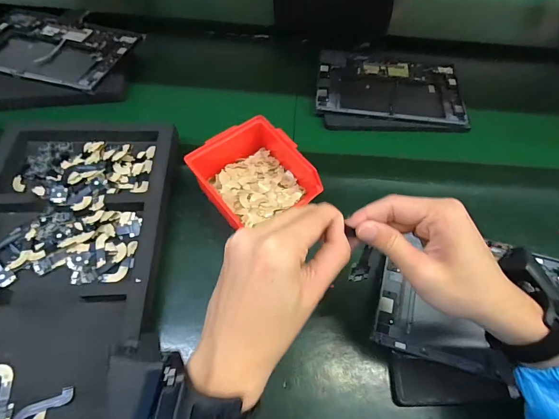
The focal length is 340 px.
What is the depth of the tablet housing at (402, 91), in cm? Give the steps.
Edge pixels: (316, 90), (460, 93)
True size ≈ 26.3 cm
Apparent size = √((460 − 316)² + (93 − 90)²) = 144 px
Depth = focal length × true size / apparent size = 340 × 26.3 / 144 = 62.1 cm
